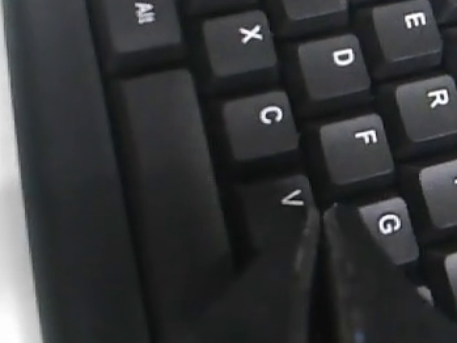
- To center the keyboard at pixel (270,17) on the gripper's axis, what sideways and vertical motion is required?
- left 1.0 centimetres and up 4.1 centimetres
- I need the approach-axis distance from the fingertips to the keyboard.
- 4.3 centimetres
